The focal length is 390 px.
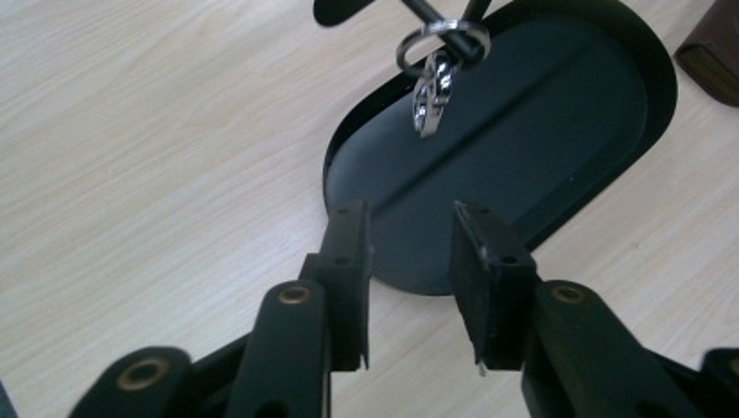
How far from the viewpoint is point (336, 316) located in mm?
78

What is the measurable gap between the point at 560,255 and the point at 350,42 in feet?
0.766

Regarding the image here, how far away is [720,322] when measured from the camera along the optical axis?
0.914ft

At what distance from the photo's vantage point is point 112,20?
0.311m

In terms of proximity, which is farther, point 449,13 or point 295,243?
point 449,13

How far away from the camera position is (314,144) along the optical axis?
29.5 centimetres

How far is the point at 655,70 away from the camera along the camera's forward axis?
1.016 feet

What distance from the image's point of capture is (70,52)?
0.303 metres

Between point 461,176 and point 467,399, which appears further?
point 461,176

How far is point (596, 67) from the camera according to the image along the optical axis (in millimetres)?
321

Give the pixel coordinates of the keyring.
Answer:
(433,88)

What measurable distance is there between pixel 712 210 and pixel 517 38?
0.674ft

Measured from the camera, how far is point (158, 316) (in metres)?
0.260

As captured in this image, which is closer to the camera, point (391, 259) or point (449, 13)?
point (391, 259)

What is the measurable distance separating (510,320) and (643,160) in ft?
0.994

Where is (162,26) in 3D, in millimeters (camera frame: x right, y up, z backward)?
(-167, 147, -312)

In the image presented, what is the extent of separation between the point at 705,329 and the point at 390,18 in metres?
0.337

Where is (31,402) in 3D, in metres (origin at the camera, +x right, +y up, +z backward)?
(-0.211, -0.121, -0.245)
